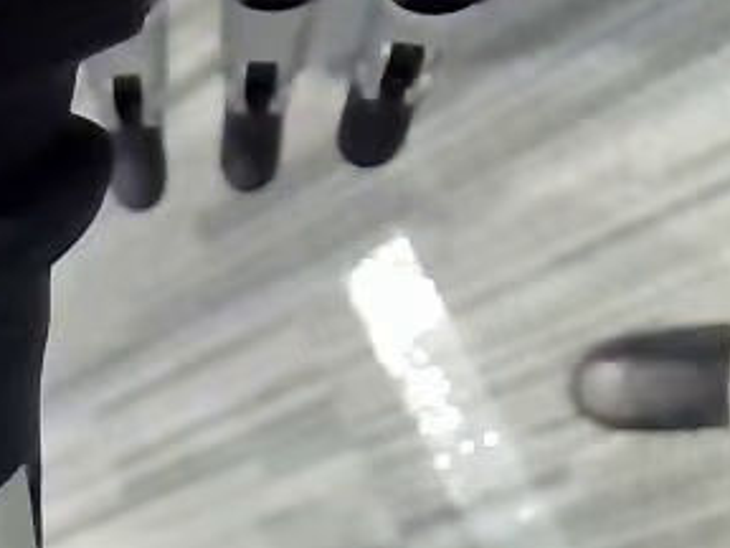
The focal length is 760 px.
what is distance of the surface at (579, 442) to the camera
Measure in cm. A rough figure will do. Digits only.
=> 57
How far off is the surface at (351, 424) from whoever took this picture, in cm? A rough figure will do. Digits only.
=> 60
Which is nearer to the camera, would you say: the surface at (158, 435) or the surface at (617, 290)?
=> surface at (617, 290)
What's the distance from my viewpoint to the surface at (520, 79), in cm? A rough figure will do. Digits only.
=> 58
Need depth of the surface at (579, 181) from the camera. Measure in cm. A rough figure will do. Digits only.
=> 57
